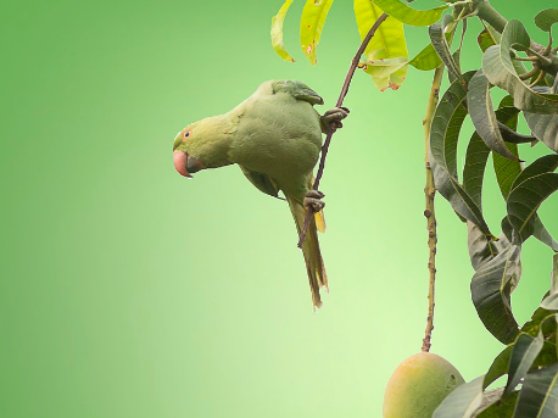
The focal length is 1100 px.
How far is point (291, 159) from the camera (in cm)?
119.8
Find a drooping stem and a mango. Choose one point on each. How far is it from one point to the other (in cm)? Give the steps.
Drooping stem: pixel (430, 207), depth: about 88.3 cm
Mango: pixel (416, 399), depth: about 84.6 cm
Gap in the image plane: about 15.0 cm
Depth gap = 88.3 - 84.6 = 3.7 cm
Total distance = sqrt(gap in the image plane^2 + depth gap^2) = sqrt(15.0^2 + 3.7^2) = 15.4 cm
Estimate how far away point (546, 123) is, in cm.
76.9
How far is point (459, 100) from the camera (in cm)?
83.3
